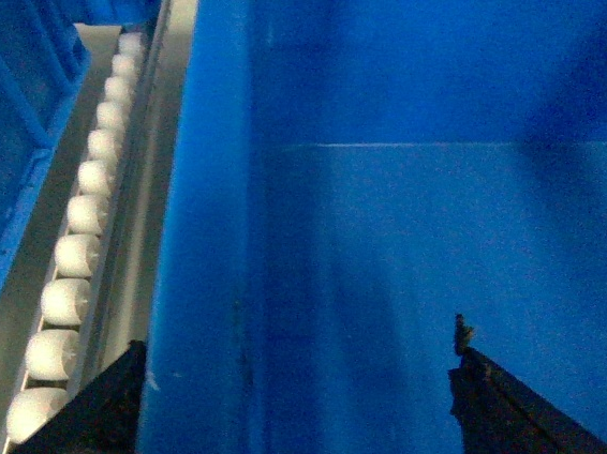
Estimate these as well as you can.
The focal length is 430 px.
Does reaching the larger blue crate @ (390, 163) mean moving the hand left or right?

right

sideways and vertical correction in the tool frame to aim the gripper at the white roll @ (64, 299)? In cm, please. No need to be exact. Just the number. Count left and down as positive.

[14, 8]

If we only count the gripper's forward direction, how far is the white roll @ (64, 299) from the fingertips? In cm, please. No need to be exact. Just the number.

15

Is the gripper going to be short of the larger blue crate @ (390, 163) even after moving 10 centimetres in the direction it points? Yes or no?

Yes

